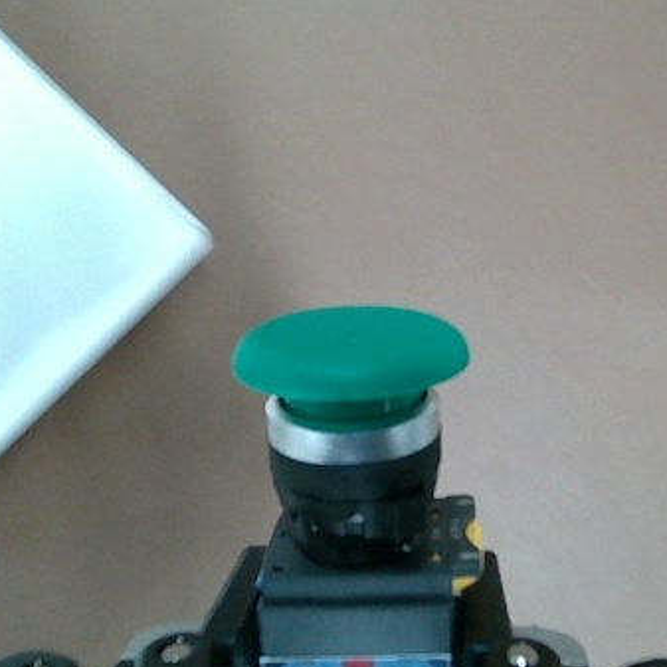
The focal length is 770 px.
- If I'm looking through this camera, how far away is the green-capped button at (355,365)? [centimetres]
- 11.7cm
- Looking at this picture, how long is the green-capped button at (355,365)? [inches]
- 1.4in
